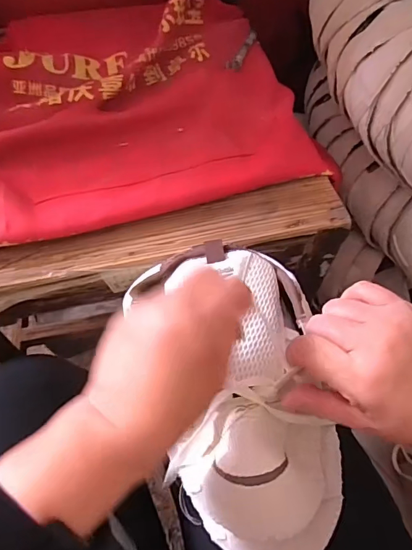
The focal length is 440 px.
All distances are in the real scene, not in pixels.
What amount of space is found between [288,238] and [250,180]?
6.7 cm

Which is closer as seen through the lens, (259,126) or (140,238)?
(140,238)

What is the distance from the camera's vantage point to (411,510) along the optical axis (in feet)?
2.34

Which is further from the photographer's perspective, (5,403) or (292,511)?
(5,403)

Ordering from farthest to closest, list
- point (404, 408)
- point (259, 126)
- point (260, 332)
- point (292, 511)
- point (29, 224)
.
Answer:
1. point (259, 126)
2. point (29, 224)
3. point (260, 332)
4. point (292, 511)
5. point (404, 408)

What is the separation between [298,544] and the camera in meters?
0.32

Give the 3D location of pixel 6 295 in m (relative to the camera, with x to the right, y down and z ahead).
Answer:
(-0.177, 0.018, 0.392)

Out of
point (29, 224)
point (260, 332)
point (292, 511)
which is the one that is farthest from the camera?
point (29, 224)

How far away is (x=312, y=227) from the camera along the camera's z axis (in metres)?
0.42

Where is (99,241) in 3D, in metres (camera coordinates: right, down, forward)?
(-0.097, -0.030, 0.403)

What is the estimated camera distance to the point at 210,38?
53.6 centimetres

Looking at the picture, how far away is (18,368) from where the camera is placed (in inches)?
16.79

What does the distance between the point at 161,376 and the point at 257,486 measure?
0.11 metres

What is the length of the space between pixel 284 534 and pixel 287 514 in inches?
0.52

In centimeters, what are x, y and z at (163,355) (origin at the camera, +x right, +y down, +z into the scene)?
(-2.3, 4.4, 23.9)

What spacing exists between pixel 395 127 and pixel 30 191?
0.37 m

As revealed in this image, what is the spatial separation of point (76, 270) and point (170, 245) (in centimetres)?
8.6

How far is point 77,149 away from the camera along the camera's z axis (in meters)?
0.44

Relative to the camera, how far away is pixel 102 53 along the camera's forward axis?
52.8cm

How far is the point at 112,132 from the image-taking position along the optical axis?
17.80 inches

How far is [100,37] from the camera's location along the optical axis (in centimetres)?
54.3

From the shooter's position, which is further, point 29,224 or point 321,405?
point 29,224

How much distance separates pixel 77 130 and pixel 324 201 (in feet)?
0.85
